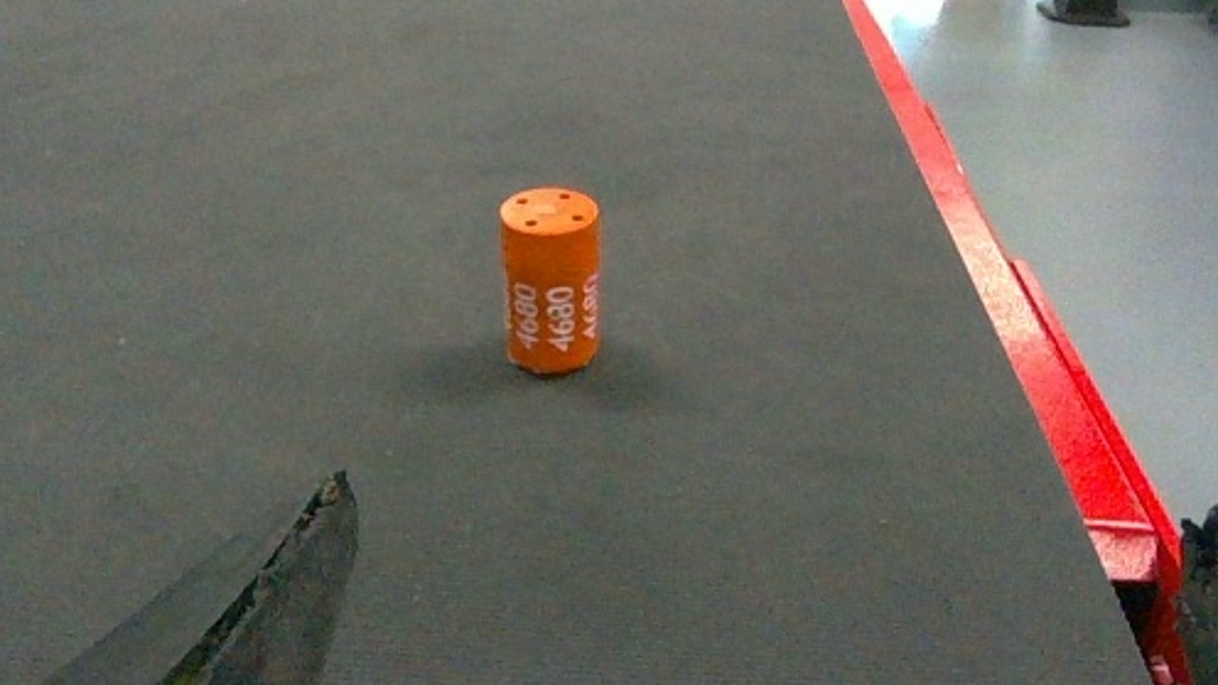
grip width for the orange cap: 4.1 cm.
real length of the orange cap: 8.8 cm.
